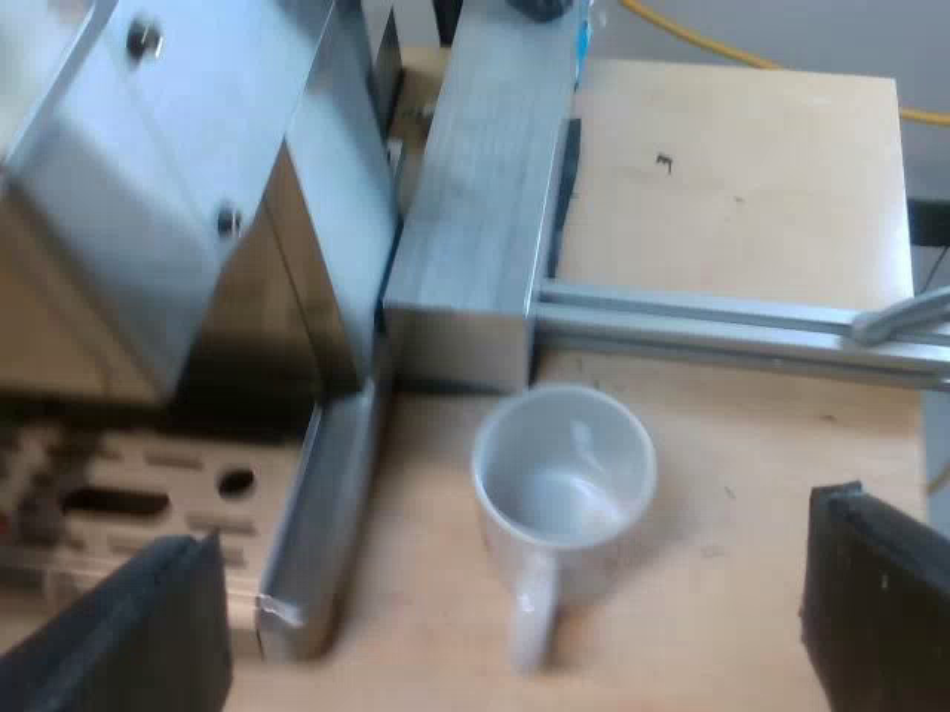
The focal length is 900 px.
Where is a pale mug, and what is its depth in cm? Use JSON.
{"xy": [566, 466], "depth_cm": 47.0}
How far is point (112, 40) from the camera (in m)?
0.22
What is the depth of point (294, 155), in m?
0.35
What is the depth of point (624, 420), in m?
0.42
